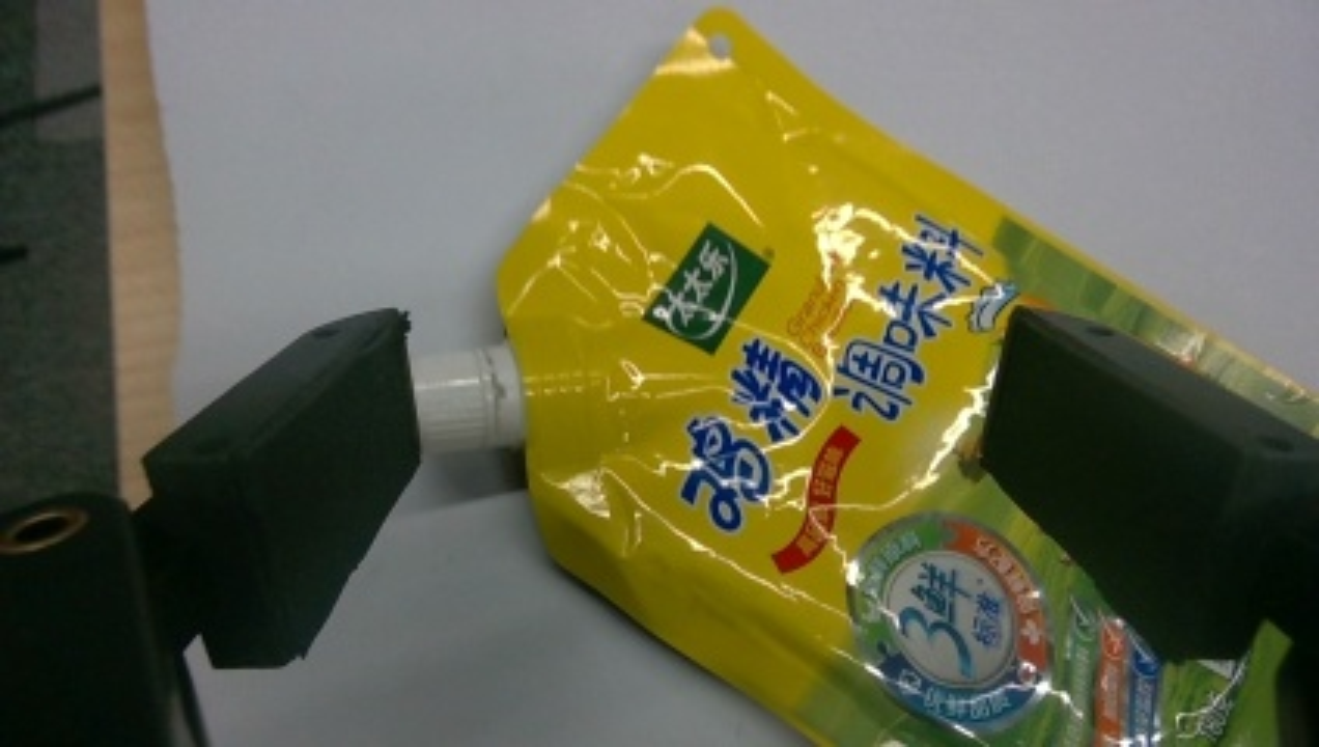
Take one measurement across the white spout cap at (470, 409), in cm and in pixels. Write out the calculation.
True size ≈ 2.0 cm
Endpoints: (462, 352), (477, 450)
Apparent size = √((477 − 462)² + (450 − 352)²) = 99 px
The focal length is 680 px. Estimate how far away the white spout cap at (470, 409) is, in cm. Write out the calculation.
Depth = focal length × true size / apparent size = 680 × 2.0 / 99 = 13.7 cm
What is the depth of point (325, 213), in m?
0.159
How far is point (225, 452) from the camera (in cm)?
6.2
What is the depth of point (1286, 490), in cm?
5.9
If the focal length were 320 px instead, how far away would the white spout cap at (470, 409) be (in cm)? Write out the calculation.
Depth = focal length × true size / apparent size = 320 × 2.0 / 99 = 6.5 cm
